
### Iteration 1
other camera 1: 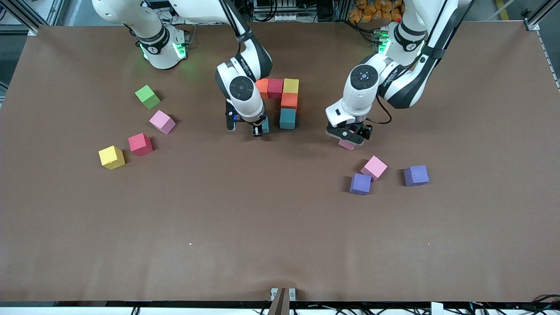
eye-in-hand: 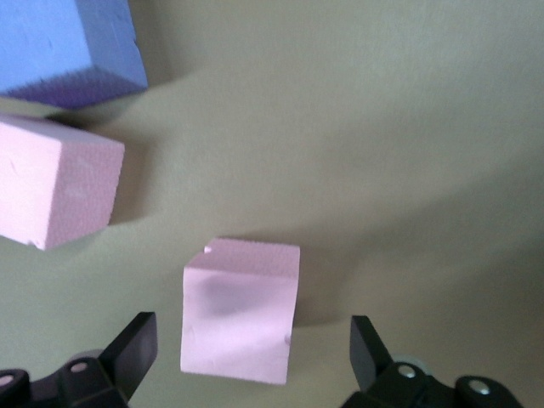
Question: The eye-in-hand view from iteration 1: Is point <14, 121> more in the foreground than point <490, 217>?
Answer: Yep.


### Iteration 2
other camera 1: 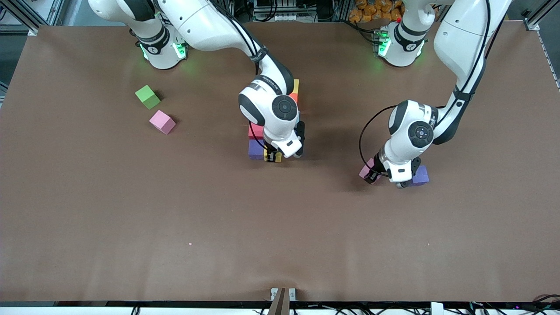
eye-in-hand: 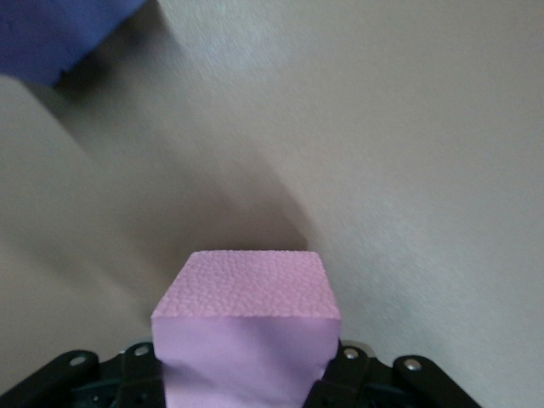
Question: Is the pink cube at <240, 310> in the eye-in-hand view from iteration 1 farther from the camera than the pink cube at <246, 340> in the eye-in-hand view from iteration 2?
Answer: Yep.

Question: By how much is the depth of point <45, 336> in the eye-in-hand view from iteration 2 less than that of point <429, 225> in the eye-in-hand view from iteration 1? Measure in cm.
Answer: 4.3 centimetres.

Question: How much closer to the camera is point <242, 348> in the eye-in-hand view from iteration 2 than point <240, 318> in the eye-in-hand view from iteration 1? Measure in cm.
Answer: 6.4 centimetres.

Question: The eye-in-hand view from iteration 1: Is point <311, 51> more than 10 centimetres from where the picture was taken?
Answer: Yep.

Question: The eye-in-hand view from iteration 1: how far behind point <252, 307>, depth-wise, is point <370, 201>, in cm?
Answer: 4.7 centimetres.

